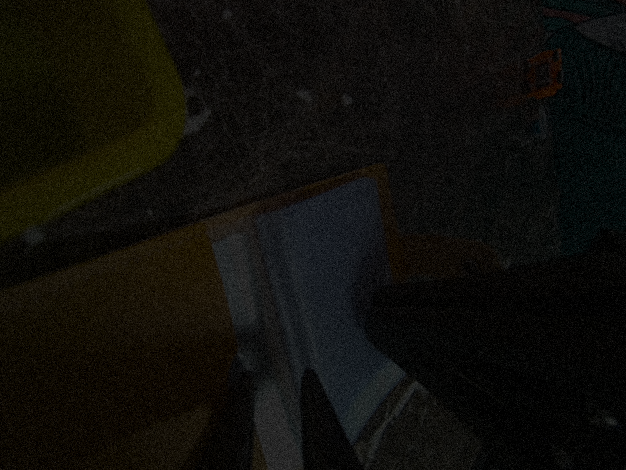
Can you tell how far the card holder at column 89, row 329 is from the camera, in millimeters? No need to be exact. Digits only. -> 63
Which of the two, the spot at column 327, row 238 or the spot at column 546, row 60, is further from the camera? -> spot at column 546, row 60
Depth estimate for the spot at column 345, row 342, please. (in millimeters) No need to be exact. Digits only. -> 126
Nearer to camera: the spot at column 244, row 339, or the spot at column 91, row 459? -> spot at column 91, row 459
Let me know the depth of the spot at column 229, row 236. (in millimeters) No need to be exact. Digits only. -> 92
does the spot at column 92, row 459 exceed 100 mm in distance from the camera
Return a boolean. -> false
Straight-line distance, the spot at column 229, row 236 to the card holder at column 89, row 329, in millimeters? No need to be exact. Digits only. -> 45
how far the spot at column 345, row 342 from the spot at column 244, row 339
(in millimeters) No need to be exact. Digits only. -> 48
